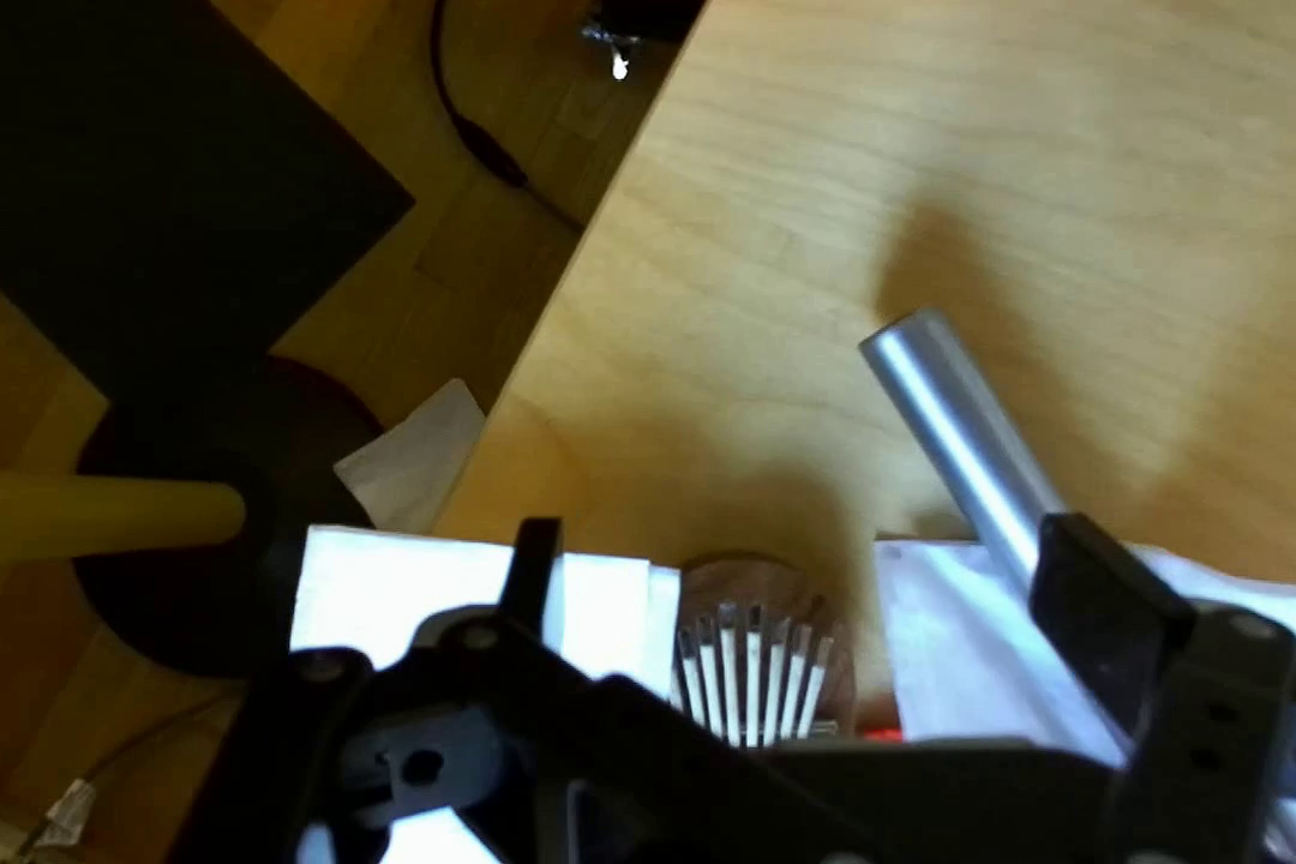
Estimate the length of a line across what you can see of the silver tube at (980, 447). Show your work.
Actual size ≈ 2.0 cm
Edge pixels: (940, 473), (1014, 426)
Size in pixels = sqrt((1014 - 940)^2 + (473 - 426)^2) = 88 px
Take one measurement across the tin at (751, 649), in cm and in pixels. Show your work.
Actual size ≈ 4.0 cm
Edge pixels: (676, 646), (848, 655)
Size in pixels = sqrt((848 - 676)^2 + (655 - 646)^2) = 172 px
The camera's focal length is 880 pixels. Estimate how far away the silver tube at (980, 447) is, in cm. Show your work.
Distance = focal length * actual size / size in pixels = 880 * 2.0 / 88 = 20.0 cm
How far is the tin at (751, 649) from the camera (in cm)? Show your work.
Distance = focal length * actual size / size in pixels = 880 * 4.0 / 172 = 20.5 cm
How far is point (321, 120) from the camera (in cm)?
100.3
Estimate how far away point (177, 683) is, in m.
0.950
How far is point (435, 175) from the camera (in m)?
1.000
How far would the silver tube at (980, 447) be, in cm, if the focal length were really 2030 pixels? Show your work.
Distance = focal length * actual size / size in pixels = 2030 * 2.0 / 88 = 46.1 cm
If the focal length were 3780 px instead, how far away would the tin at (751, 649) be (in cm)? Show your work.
Distance = focal length * actual size / size in pixels = 3780 * 4.0 / 172 = 87.9 cm
